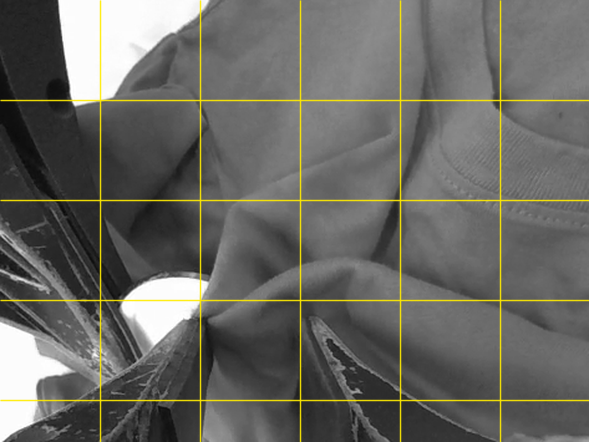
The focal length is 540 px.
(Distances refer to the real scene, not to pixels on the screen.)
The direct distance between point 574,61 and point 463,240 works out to 5.2 cm.
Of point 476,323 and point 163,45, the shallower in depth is point 476,323.
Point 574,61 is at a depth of 14.0 cm.
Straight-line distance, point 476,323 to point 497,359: 1.0 cm.
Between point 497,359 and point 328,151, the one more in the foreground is point 497,359.
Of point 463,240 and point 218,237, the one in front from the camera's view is point 463,240.
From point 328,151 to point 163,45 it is 8.6 cm.
